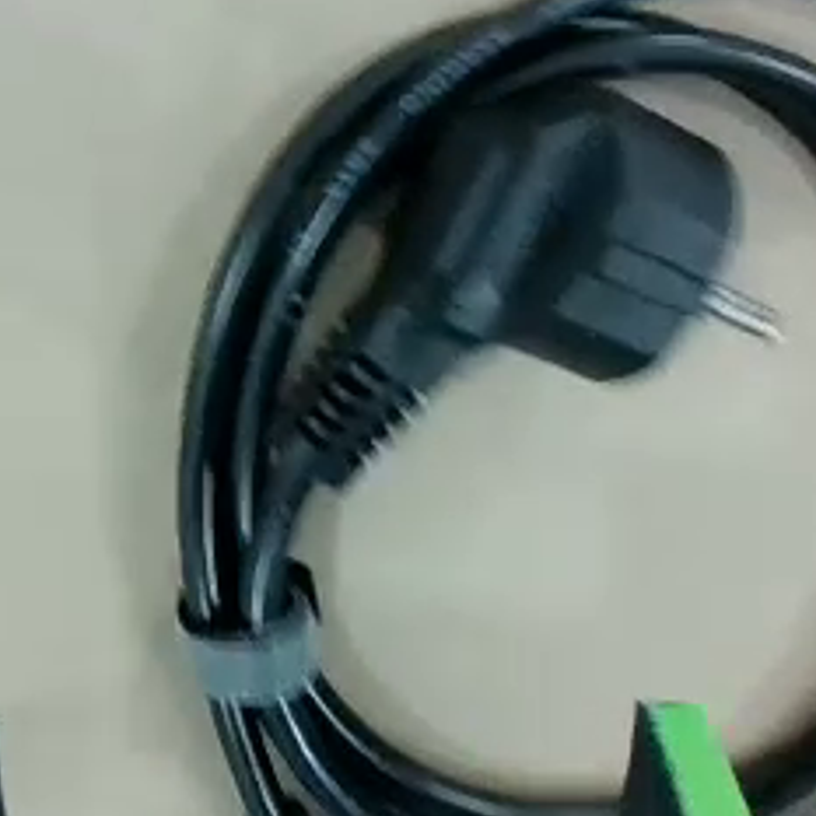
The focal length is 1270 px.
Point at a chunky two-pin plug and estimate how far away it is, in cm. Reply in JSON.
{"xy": [558, 232], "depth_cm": 15.6}
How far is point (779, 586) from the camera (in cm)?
20.3
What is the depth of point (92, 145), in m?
0.18
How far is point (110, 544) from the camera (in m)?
0.20
